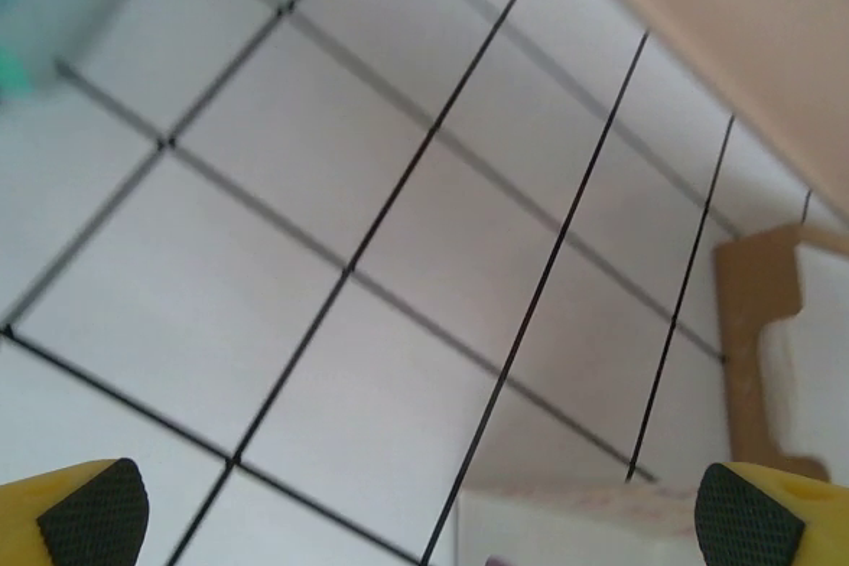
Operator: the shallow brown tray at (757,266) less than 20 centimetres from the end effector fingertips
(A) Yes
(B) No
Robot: B
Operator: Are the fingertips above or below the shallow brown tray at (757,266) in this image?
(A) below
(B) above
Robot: A
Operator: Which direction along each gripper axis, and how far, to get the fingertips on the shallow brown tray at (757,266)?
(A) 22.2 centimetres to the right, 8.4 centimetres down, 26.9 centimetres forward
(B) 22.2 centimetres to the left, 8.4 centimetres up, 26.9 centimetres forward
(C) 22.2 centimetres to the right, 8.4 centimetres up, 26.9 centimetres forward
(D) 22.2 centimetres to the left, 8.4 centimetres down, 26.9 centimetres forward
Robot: A
